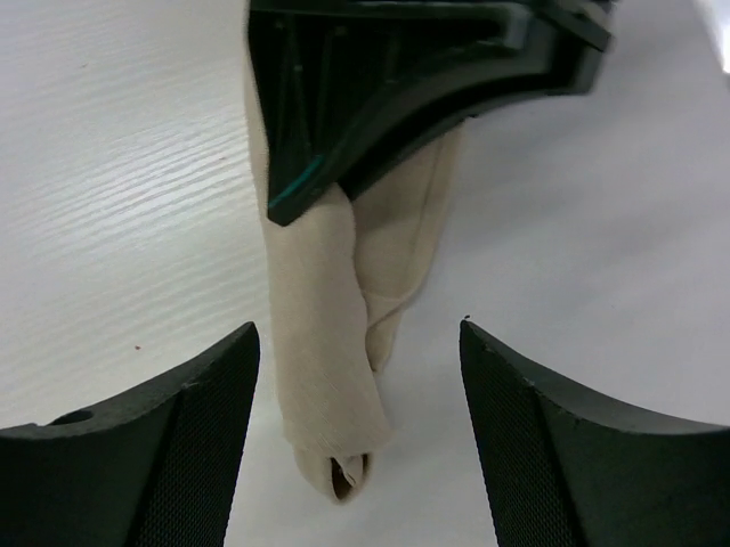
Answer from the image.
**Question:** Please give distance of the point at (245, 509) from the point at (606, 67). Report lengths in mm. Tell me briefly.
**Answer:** About 287 mm apart.

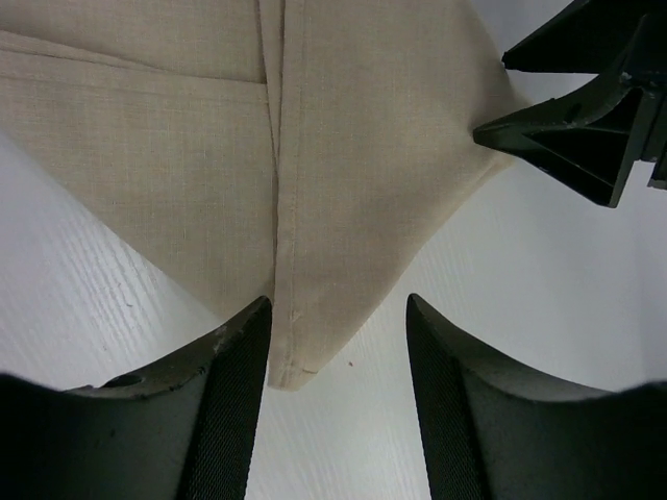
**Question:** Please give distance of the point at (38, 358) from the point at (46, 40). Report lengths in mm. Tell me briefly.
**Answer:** About 151 mm apart.

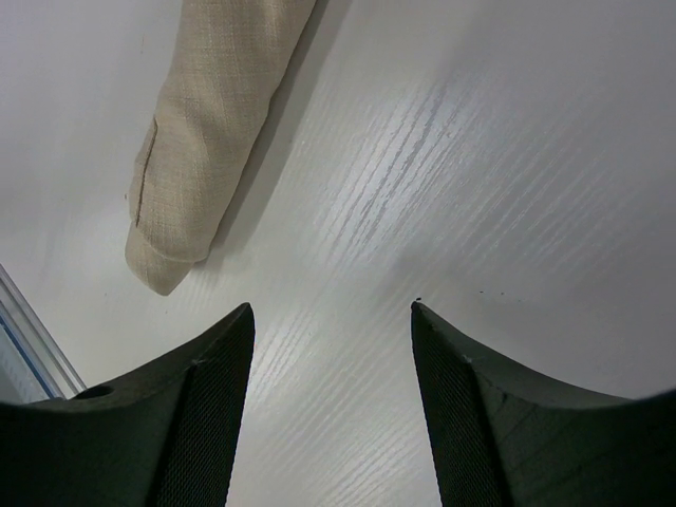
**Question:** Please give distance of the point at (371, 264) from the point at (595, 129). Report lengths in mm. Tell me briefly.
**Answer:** About 96 mm apart.

